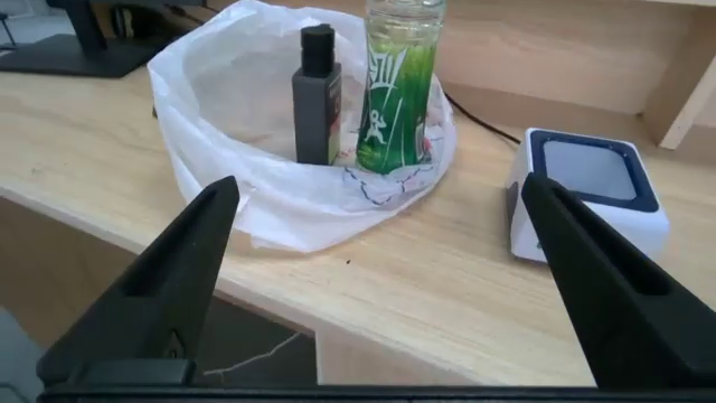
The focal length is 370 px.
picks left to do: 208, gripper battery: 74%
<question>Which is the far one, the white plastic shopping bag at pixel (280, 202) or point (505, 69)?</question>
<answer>point (505, 69)</answer>
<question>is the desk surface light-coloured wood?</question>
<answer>Yes, light wood.</answer>
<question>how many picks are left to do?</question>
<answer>There are 208 picks left to do.</answer>
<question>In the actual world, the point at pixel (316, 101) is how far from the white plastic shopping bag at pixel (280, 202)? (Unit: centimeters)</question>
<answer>around 11.9 centimetres</answer>
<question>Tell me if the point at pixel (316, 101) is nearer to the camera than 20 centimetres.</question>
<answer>no</answer>
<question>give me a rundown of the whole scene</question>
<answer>A light wood desk holds an open white plastic bag with a small dark bottle and a clear bottle with a green design standing in it. To the right is a white box-like device with a dark blue frame on top, and a black stand base sits at the far left. Two black gripper fingers reach in from the bottom.</answer>
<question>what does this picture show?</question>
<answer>A black gripper in front of a wooden desk with two bottles in a white plastic bag and a small white and blue device beside it.</answer>
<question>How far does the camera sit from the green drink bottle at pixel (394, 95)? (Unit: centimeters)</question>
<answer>around 33.7 centimetres</answer>
